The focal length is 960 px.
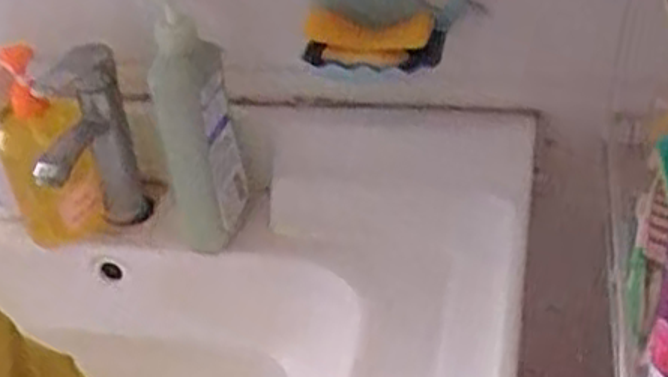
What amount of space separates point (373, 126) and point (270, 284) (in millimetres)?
185

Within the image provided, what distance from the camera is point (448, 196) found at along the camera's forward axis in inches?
36.18

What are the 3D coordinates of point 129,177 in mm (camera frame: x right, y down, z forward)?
(-200, -10, 952)

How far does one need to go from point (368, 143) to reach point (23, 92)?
1.083 feet

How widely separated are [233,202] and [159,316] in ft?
0.487

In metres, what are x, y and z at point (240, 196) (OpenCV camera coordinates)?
(-0.089, 0.007, 0.925)

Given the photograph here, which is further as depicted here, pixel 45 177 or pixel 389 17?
pixel 389 17

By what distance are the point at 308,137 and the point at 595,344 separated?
15.31 inches

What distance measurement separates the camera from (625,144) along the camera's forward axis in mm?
812

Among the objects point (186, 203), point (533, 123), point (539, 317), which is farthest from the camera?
point (539, 317)

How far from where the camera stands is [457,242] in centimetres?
91.1

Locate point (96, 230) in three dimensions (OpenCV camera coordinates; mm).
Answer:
(-236, 42, 967)

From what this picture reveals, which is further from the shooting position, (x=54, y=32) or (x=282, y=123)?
(x=282, y=123)

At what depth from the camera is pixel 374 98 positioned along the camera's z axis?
0.919 metres

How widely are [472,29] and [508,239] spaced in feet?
0.643

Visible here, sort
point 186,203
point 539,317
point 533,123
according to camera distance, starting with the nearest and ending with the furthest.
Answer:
point 533,123 < point 186,203 < point 539,317

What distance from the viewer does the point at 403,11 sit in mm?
950

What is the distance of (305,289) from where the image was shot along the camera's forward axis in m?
0.939

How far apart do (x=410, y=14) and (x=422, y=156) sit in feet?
0.459

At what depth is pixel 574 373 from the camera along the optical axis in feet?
3.566

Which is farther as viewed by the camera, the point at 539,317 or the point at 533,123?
the point at 539,317

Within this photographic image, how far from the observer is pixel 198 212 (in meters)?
0.944

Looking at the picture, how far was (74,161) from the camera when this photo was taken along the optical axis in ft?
3.101
